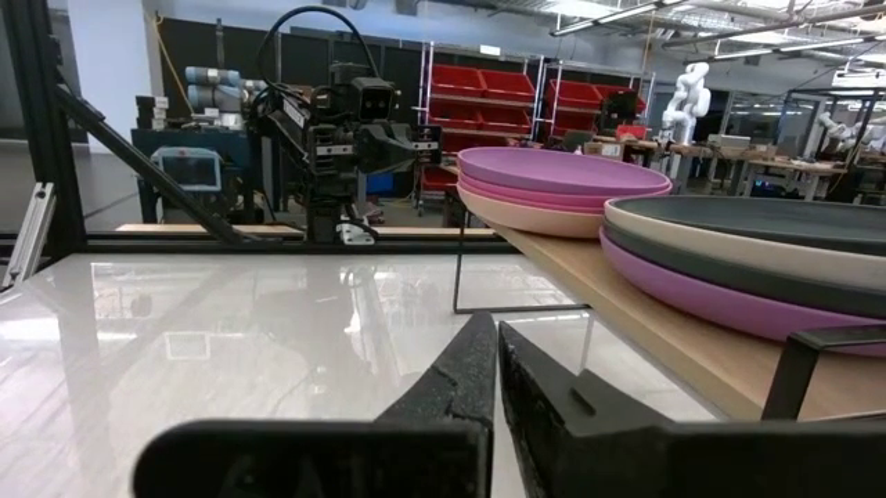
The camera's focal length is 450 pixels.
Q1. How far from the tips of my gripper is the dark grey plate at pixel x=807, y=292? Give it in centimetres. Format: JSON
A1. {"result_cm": 13.9}

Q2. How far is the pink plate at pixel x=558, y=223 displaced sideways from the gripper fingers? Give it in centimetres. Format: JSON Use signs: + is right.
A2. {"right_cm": 7.3}

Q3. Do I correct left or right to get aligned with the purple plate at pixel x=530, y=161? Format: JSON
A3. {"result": "right"}

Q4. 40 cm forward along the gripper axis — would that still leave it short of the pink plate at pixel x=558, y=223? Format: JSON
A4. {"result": false}

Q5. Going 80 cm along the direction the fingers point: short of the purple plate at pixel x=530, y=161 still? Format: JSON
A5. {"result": false}

